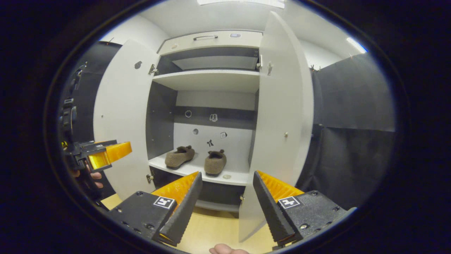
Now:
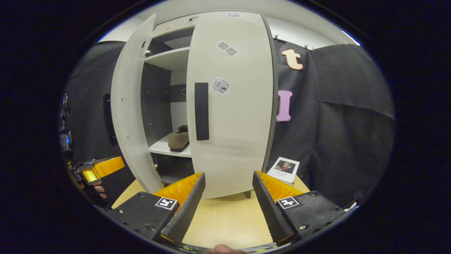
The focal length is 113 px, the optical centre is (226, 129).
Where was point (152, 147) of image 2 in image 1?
[151, 161]
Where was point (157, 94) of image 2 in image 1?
[162, 112]
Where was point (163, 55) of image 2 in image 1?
[169, 77]
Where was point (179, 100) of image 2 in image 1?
[182, 121]
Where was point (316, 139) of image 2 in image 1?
[318, 164]
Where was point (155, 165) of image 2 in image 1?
[152, 177]
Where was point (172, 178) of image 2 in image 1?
hidden
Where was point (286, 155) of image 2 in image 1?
hidden
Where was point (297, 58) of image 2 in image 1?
hidden
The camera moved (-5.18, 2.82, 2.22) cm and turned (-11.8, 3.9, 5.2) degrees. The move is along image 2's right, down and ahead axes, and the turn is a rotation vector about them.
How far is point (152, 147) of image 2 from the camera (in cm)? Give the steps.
In image 1: (151, 161)
Lens distortion: too large to triangulate
Depth ≈ 42.8 cm
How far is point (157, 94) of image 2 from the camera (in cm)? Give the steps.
In image 1: (162, 112)
Lens distortion: too large to triangulate
Depth ≈ 47.0 cm
